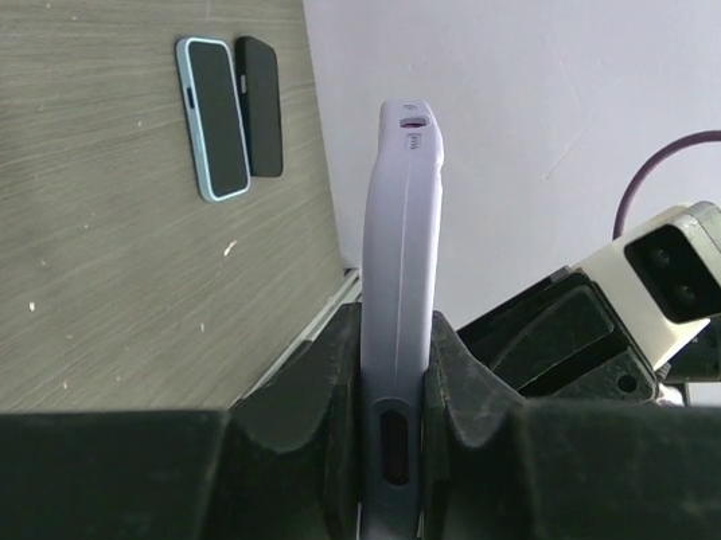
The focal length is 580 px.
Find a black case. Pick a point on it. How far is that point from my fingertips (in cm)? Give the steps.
Where the fingertips would meet: at (385, 309), depth ~ 14.9 cm
Black case: at (257, 65), depth ~ 63.8 cm
Forward = object depth - fingertip depth = 63.8 - 14.9 = 48.9 cm
Right of the fingertips ~ -15.2 cm
Down from the fingertips ~ -20.9 cm
Distance = sqrt(forward**2 + right**2 + down**2) = sqrt(48.9**2 + (-15.2)**2 + (-20.9)**2) = 55.3 cm
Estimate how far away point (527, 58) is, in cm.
76.7
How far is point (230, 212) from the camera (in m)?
0.603
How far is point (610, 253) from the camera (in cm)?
25.7
